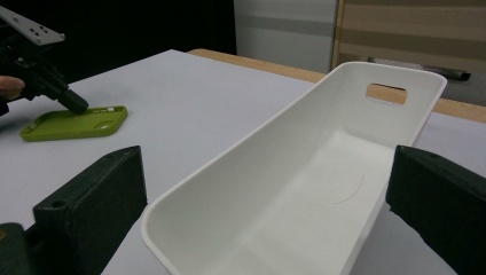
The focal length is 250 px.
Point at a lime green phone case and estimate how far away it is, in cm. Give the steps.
Position in the image: (57, 125)
Edges: (22, 128), (124, 119)
Size in pixels = √((124 - 22)² + (128 - 119)²) = 102 px
Real size ≈ 16.0 cm
Depth = focal length × real size / size in pixels = 250 × 16.0 / 102 = 39.2 cm
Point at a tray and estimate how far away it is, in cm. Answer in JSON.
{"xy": [271, 213], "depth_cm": 23.4}
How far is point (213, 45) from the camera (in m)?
1.54
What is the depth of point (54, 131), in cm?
39.3
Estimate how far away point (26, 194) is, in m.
0.28
